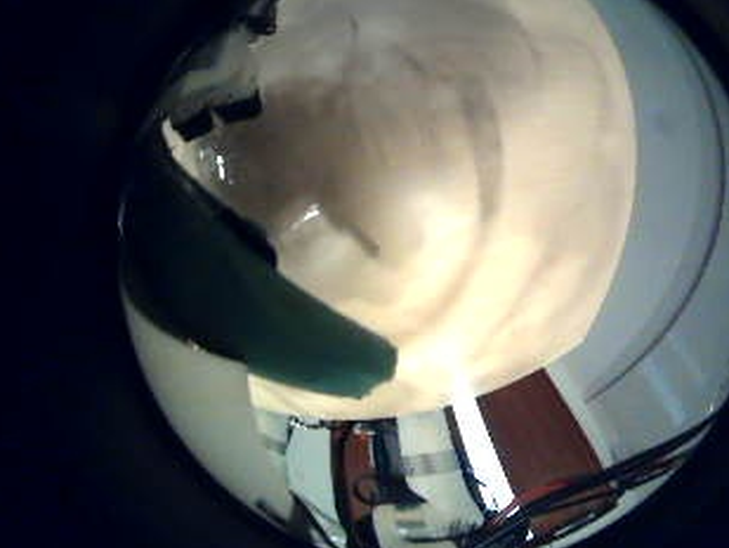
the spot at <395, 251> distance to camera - 9.3 cm
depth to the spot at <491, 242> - 8.0 cm
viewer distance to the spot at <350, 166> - 7.3 cm
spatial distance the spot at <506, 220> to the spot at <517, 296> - 6.9 cm
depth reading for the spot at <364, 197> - 7.9 cm
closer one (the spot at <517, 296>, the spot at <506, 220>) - the spot at <506, 220>
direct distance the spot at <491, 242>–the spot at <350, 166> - 8.5 cm
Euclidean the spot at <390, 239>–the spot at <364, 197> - 2.5 cm
